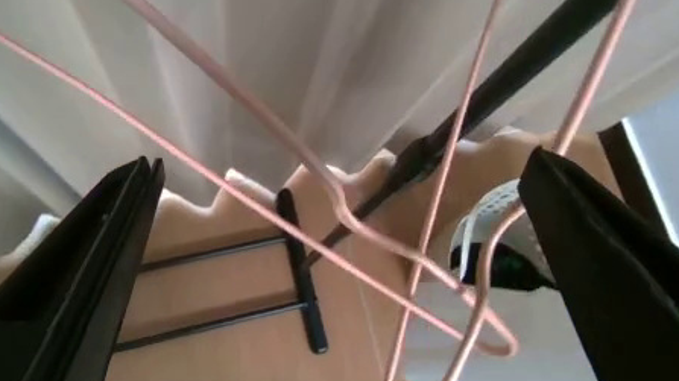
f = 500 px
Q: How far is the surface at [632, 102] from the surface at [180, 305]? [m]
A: 1.261
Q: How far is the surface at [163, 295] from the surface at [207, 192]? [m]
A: 0.267
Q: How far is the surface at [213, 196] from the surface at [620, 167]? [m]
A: 1.168
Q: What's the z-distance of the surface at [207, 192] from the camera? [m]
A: 1.123
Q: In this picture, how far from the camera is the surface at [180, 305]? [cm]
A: 113.9
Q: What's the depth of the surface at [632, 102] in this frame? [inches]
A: 53.1
